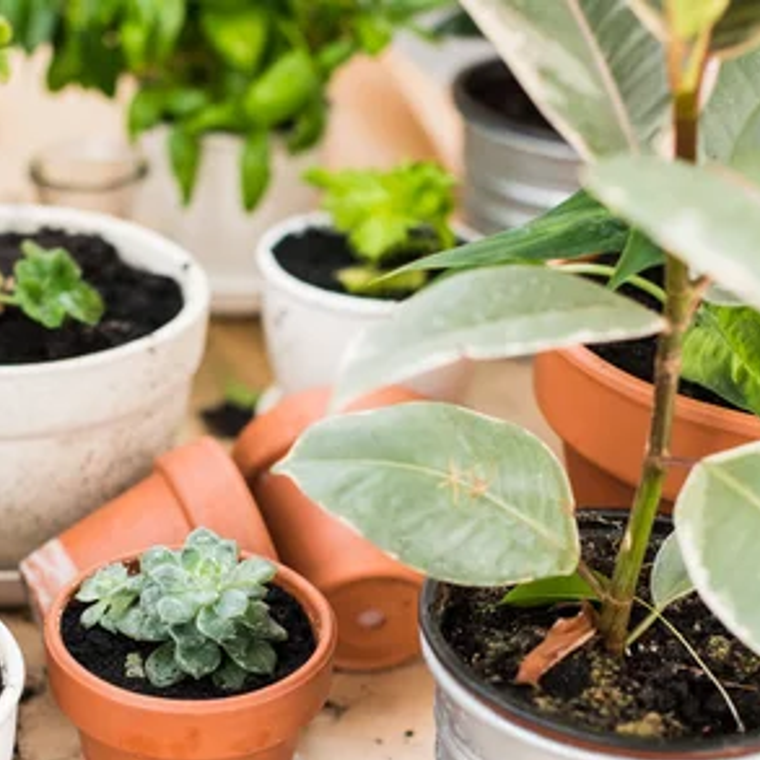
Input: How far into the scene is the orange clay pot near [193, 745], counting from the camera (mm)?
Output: 977 mm
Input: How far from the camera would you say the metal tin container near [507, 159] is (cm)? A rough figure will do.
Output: 137 cm
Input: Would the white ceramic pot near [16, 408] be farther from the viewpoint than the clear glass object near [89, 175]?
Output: no
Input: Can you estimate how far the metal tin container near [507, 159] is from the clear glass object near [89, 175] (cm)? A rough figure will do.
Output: 23 cm
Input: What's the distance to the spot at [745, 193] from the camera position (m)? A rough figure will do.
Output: 0.77 m
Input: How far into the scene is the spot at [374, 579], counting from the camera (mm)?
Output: 1104 mm
